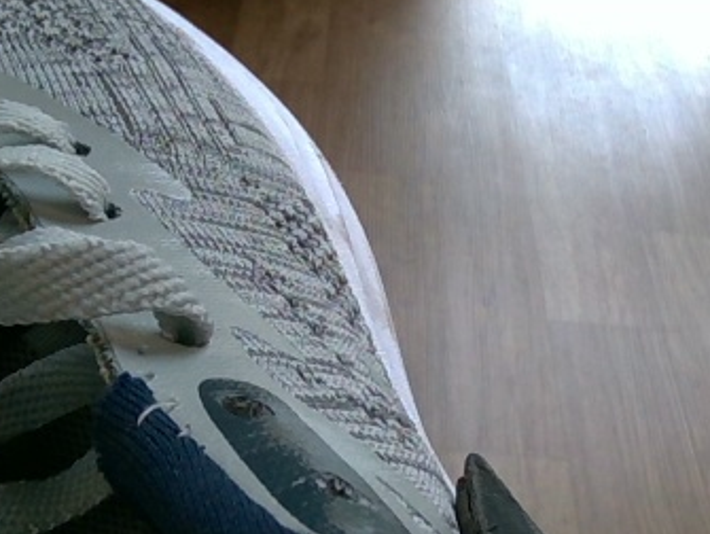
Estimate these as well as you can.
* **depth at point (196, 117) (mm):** 141
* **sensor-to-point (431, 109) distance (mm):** 932
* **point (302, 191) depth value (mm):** 144
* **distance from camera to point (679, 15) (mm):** 1141
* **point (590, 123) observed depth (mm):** 951
